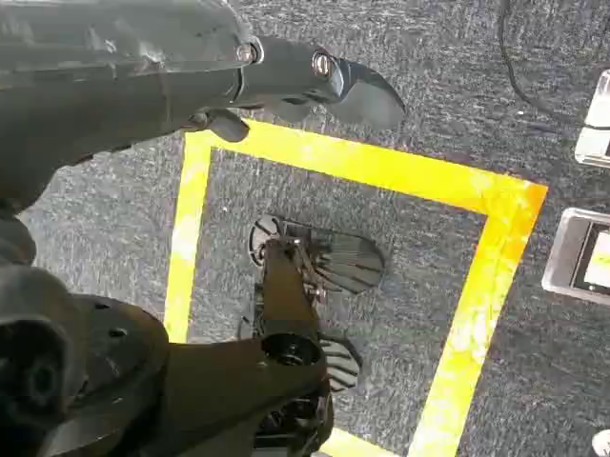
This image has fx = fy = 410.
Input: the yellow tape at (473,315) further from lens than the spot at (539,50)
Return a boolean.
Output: true
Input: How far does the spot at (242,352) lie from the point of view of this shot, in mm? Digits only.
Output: 290
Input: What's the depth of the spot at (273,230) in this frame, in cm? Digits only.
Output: 68.4
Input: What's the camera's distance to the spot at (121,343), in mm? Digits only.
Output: 200
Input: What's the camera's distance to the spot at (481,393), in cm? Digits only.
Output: 59.9
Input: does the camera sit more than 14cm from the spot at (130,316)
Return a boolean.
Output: true
